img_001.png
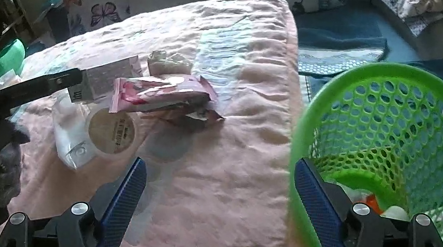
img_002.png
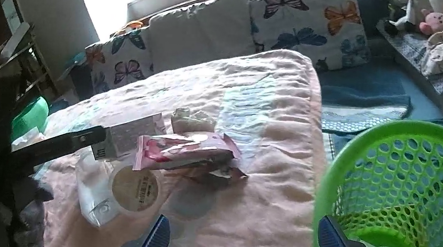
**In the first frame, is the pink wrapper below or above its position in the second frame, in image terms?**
Above

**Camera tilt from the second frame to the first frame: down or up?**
Down

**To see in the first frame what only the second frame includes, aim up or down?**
Up

